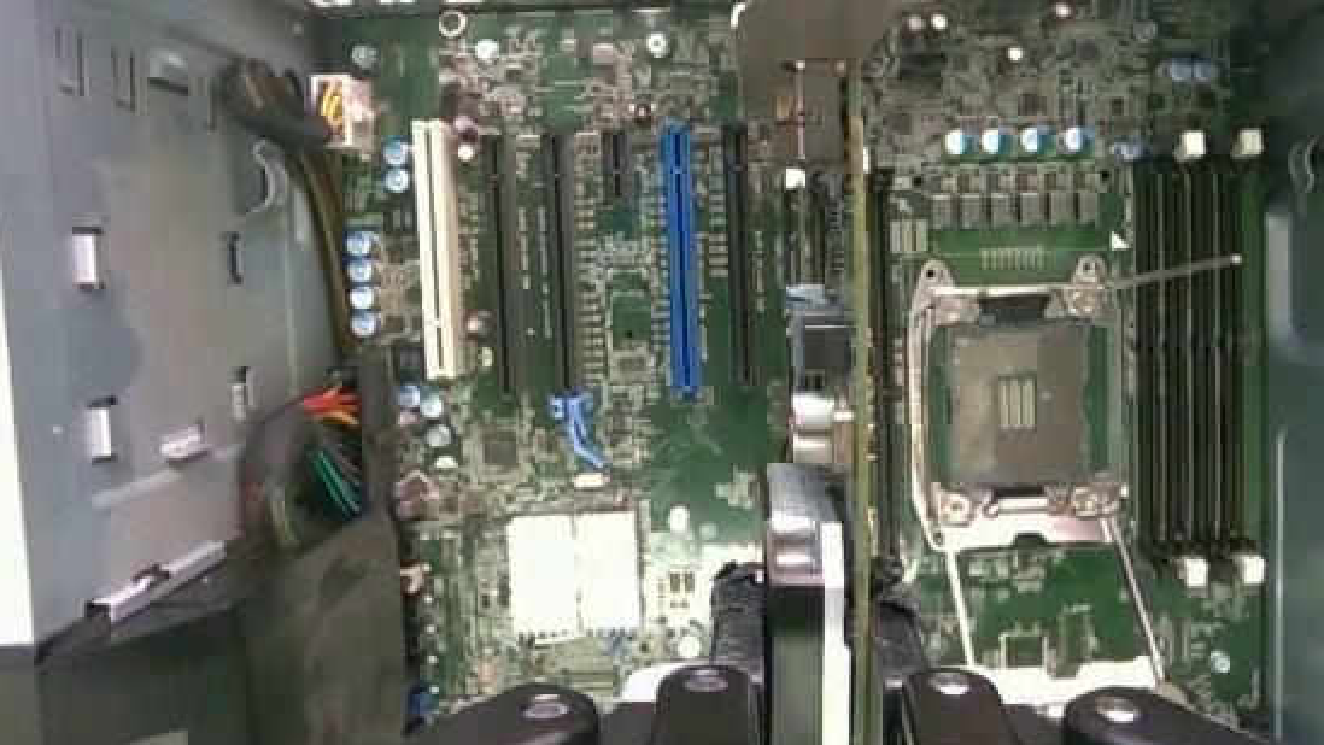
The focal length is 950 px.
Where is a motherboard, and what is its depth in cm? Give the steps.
Position in the image: (604, 278)
Edge pixels: (361, 341), (1257, 323)
Size in pixels = √((1257 − 361)² + (341 − 323)²) = 896 px
Actual size ≈ 31.5 cm
Distance = focal length × actual size / size in pixels = 950 × 31.5 / 896 = 33.4 cm
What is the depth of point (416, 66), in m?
0.323
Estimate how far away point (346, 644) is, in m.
0.268
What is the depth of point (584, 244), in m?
0.329
